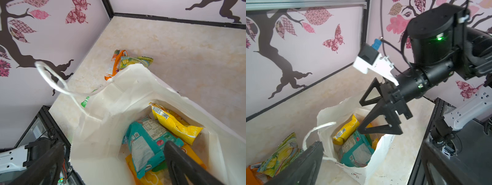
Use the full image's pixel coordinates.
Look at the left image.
gripper tip distance to the teal snack at (144,142): 22.2 centimetres
